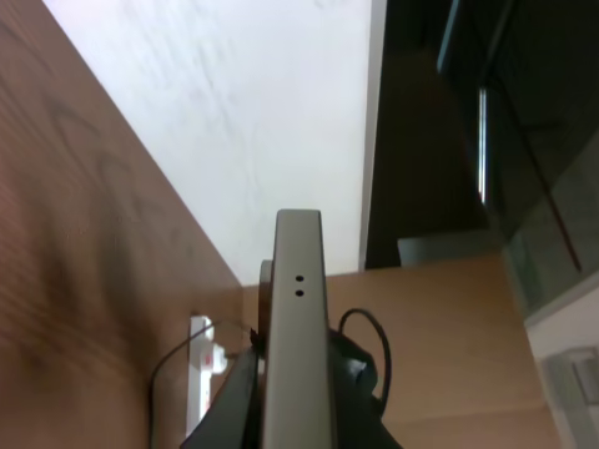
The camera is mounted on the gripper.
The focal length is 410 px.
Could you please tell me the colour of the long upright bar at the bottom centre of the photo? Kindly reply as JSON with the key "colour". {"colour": "grey"}
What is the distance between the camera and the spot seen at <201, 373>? 28.6 inches
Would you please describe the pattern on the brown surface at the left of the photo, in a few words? Wood grain
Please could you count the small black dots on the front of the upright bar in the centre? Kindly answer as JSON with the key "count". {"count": 2}
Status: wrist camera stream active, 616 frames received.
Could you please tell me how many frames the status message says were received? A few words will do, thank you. 616 frames
